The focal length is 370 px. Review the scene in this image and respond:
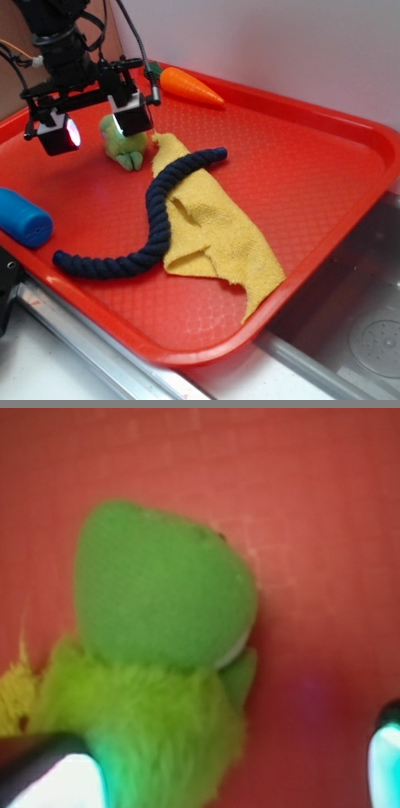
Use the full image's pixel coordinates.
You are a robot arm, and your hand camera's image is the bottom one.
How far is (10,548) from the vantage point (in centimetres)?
10.4

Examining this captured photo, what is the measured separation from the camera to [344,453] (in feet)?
0.303

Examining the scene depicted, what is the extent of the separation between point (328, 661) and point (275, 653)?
1.4 centimetres

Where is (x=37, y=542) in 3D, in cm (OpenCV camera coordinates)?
(-4.4, -1.8, 10.3)

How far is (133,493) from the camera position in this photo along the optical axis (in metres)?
0.100

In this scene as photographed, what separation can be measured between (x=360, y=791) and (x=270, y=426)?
9.7 centimetres

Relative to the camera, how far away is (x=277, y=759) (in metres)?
0.090

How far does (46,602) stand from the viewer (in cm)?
10.2

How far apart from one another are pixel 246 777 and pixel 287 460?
8.2cm

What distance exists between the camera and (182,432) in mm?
99

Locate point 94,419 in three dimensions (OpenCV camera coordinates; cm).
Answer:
(-2.9, -5.1, 10.3)

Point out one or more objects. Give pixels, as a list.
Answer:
- green animal [153, 675]

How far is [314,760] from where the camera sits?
0.290 feet

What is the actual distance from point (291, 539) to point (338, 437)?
3.0cm

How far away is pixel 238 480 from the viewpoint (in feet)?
0.316
